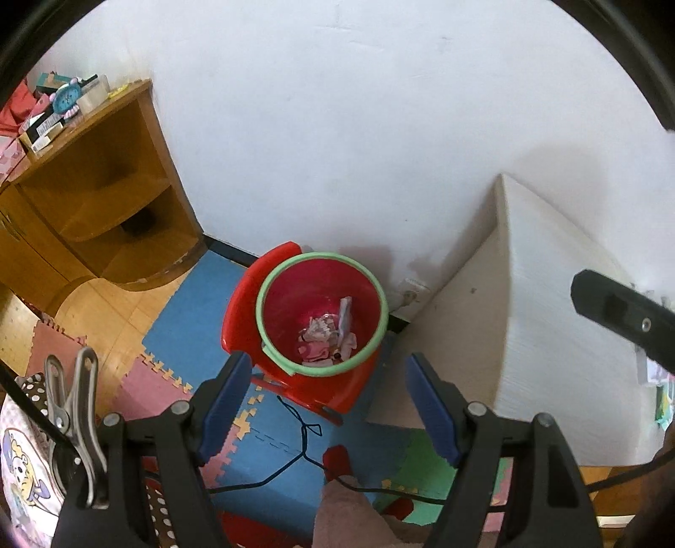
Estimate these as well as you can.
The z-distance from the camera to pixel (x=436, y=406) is 7.8 centimeters.
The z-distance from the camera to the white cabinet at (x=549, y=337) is 20.0 centimeters.
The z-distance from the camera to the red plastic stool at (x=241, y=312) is 47.3 centimeters.
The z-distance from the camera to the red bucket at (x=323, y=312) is 66.7 centimeters.
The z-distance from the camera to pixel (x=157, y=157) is 64.8 centimeters.
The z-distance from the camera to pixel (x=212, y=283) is 97.1 centimeters.
